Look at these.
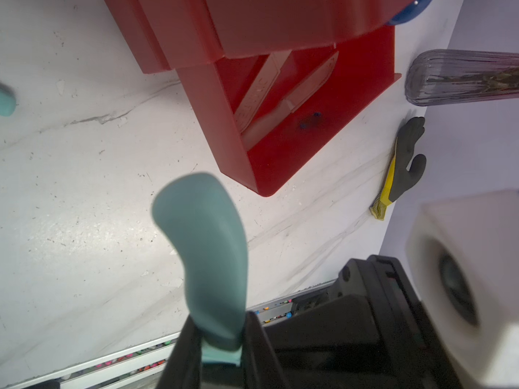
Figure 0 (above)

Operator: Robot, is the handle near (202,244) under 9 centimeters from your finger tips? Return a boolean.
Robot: True
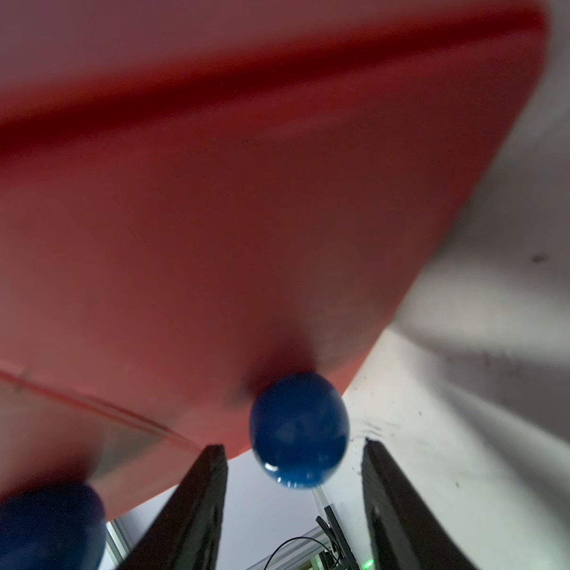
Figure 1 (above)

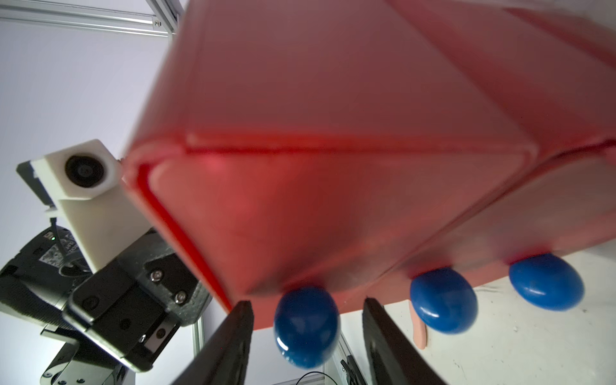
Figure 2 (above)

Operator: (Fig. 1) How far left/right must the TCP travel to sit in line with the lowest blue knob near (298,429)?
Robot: For the lowest blue knob near (298,429): 0.2 centimeters to the right.
